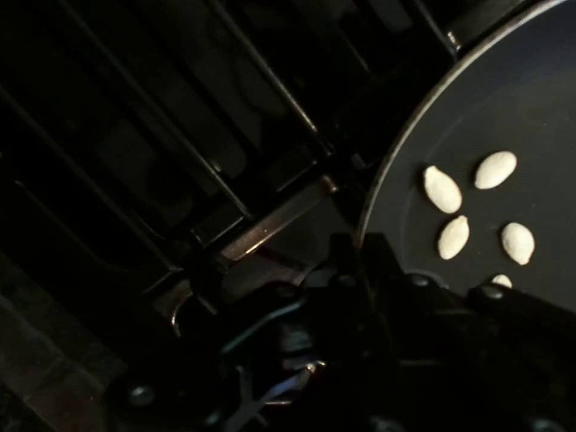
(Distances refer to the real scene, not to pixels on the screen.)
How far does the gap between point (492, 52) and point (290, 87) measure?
82mm

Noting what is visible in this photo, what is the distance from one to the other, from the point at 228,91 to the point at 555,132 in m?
0.149

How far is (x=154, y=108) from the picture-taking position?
198mm

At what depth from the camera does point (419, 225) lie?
0.195m

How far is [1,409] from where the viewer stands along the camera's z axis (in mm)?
263

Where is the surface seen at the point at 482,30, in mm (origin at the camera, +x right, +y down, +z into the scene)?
(91, -87, 209)

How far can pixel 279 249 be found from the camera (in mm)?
268

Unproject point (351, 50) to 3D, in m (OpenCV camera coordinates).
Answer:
(0.031, -0.082, 0.219)

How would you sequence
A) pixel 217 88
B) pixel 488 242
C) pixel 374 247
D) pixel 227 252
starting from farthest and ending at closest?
pixel 227 252
pixel 217 88
pixel 488 242
pixel 374 247

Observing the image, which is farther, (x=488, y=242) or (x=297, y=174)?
(x=297, y=174)

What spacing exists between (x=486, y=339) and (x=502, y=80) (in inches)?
4.46

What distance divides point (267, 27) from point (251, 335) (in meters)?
0.168

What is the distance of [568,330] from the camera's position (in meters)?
0.106

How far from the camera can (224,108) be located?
0.749ft

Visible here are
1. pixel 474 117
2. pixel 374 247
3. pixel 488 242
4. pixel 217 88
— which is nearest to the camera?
pixel 374 247

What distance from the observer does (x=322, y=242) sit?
26.7cm

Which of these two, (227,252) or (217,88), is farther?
(227,252)

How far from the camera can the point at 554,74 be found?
172 millimetres

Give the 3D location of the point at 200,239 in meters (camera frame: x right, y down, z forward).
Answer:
(-0.050, 0.013, 0.249)

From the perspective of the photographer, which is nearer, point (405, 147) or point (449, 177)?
point (405, 147)

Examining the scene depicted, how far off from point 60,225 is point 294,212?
0.449 ft

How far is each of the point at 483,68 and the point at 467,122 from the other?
28mm

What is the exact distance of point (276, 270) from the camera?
27.5 cm
